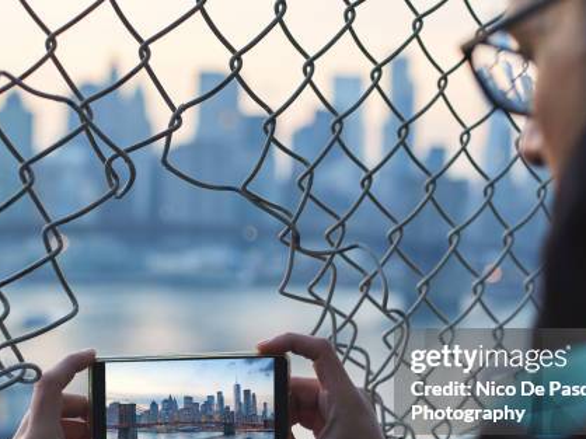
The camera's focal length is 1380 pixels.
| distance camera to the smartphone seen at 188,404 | 1.009 m. |
